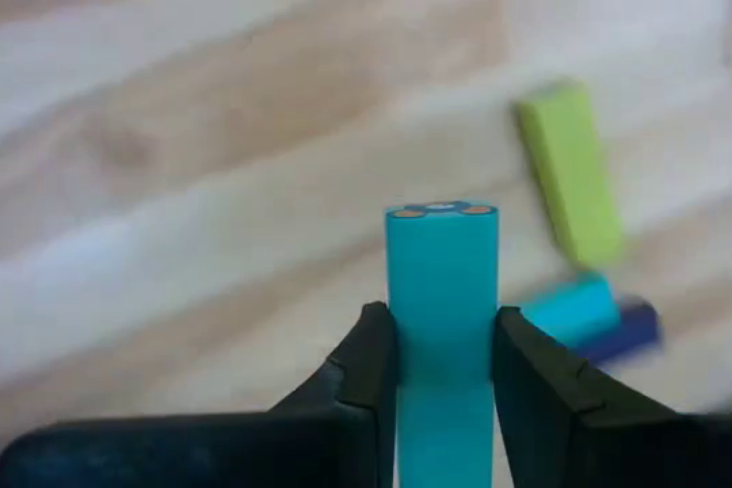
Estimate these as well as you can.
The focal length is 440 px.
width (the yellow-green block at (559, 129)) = 2.5 centimeters
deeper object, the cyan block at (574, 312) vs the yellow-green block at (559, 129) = The cyan block
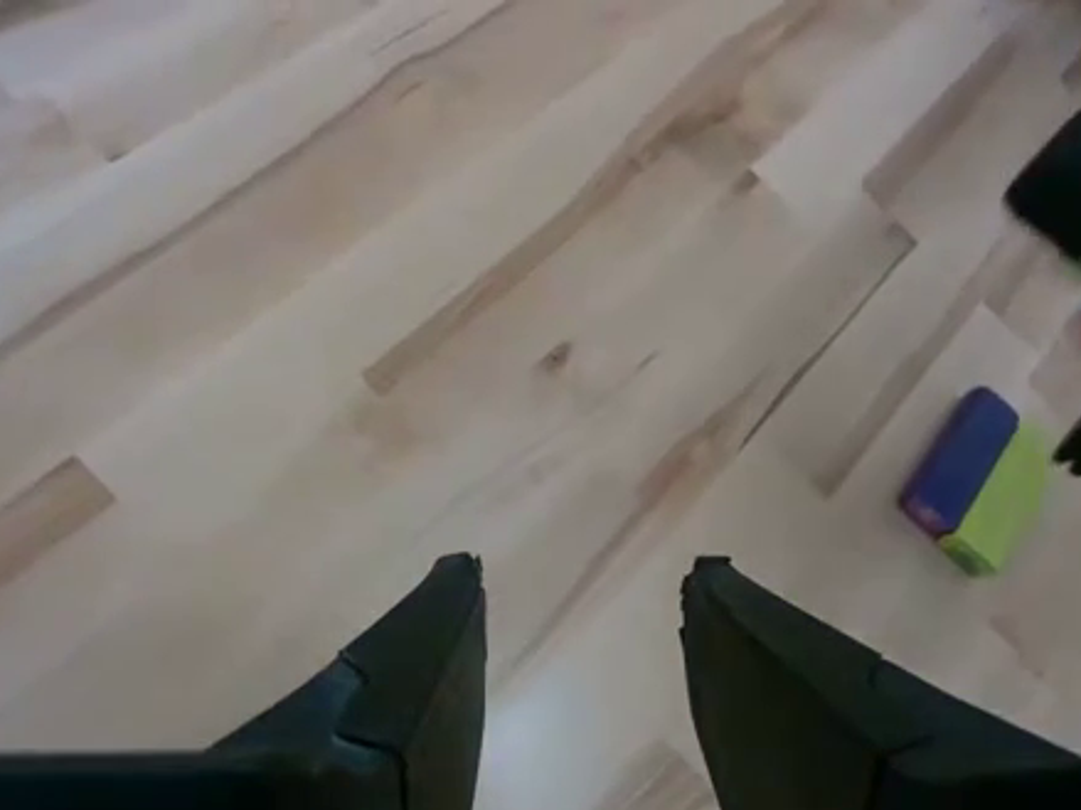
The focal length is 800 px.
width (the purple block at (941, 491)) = 2.8 centimeters
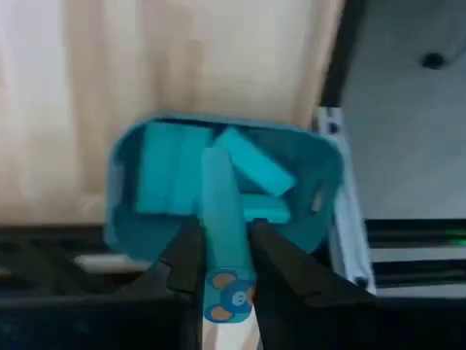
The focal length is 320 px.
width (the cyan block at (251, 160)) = 2.2 centimeters
